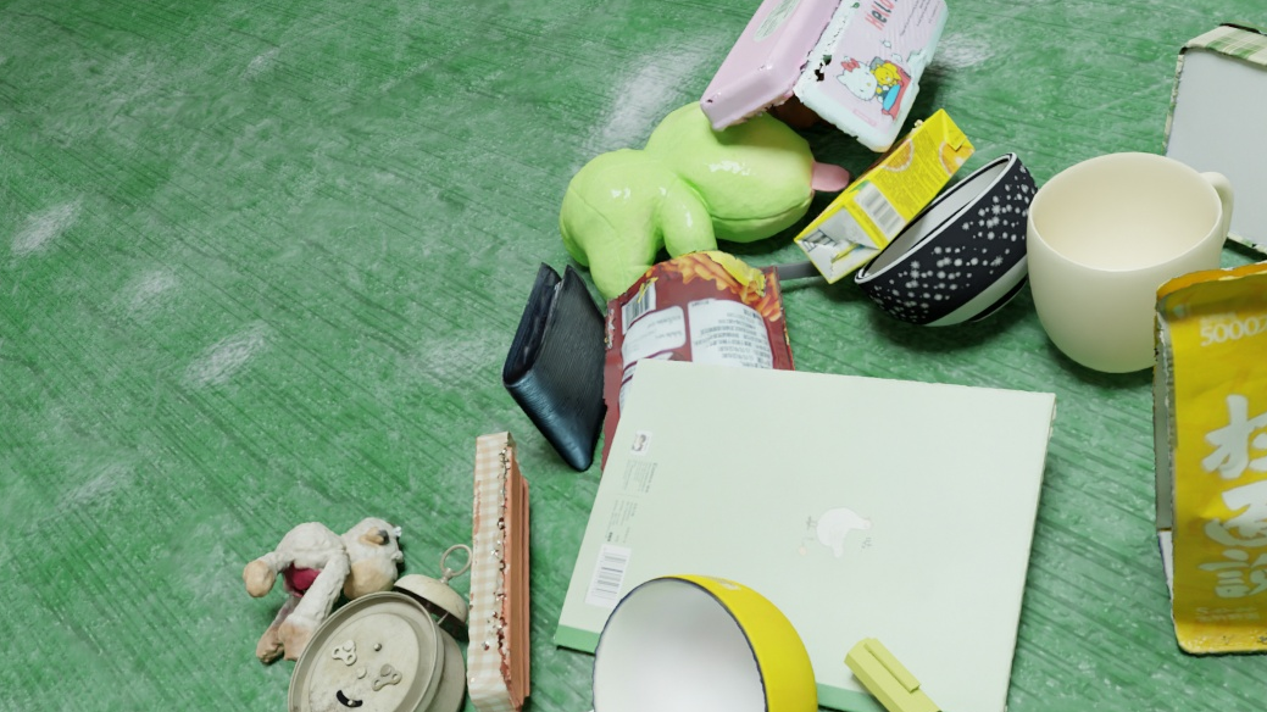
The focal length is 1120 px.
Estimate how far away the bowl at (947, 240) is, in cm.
68.4
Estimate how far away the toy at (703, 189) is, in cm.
81.1
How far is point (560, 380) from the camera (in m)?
0.71
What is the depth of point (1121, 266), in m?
0.58
